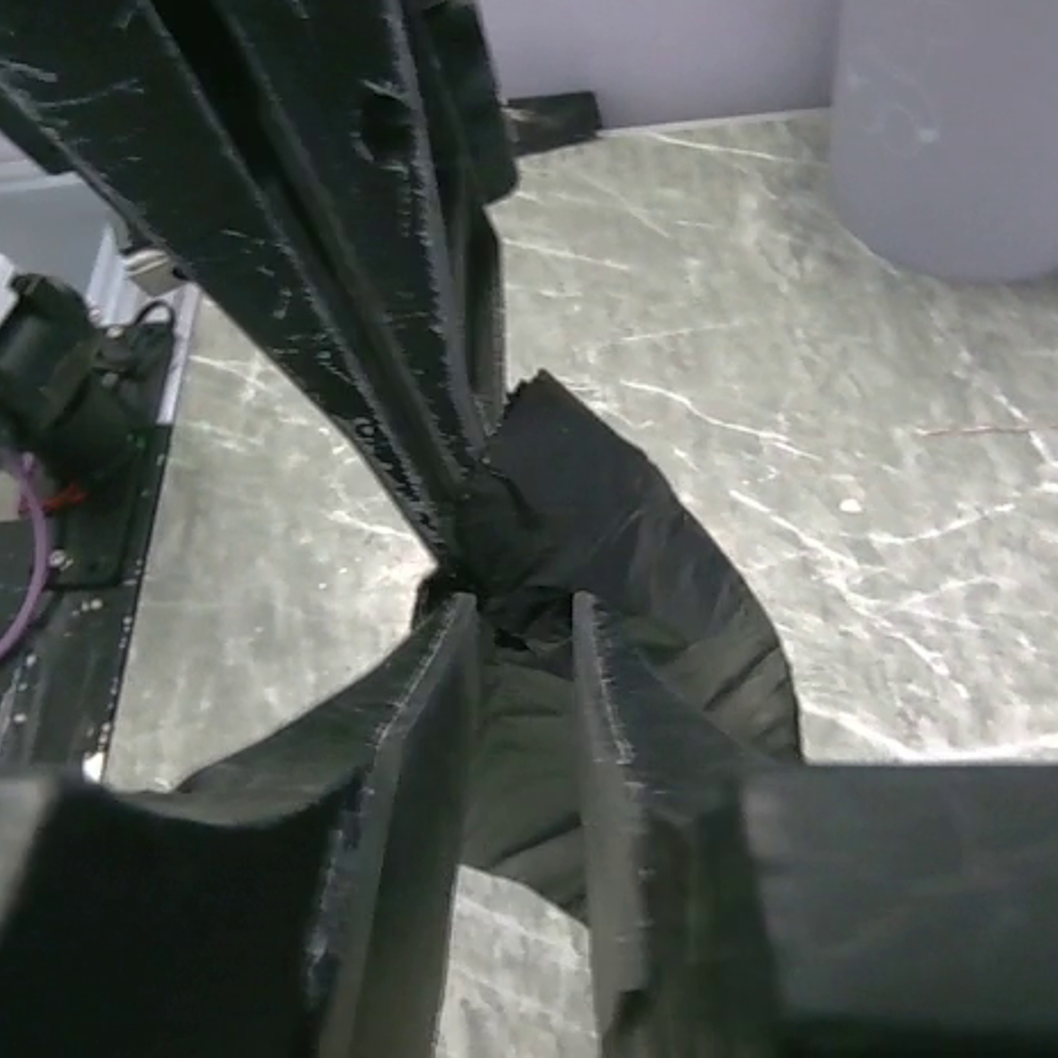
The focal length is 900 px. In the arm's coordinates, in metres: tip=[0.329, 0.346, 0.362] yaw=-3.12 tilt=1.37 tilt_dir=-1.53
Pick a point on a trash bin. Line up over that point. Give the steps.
Trash bin: at (1011, 99)
Spot straight below the gripper: (610, 863)
Gap right in the picture ~ 0.219 m
Gap up in the picture ~ 0.346 m
Picture right, in the arm's axes = (cos(yaw), sin(yaw)) = (cos(-3.12), sin(-3.12)) = (-1.000, -0.022)
Picture up, in the arm's axes = (-sin(yaw), cos(yaw)) = (0.022, -1.000)
Move = gap right * picture right + gap up * picture up = 0.219 * (-1.000, -0.022) + 0.346 * (0.022, -1.000) = (-0.211, -0.351) m
New position = tip + move = (0.329, 0.346) + (-0.211, -0.351) = (0.118, -0.005) m
Length of the move = sqrt((-0.211)**2 + (-0.351)**2) = 0.410 m
Lined up before the move (within 0.02 m)? 0.410 >= 0.02, so no
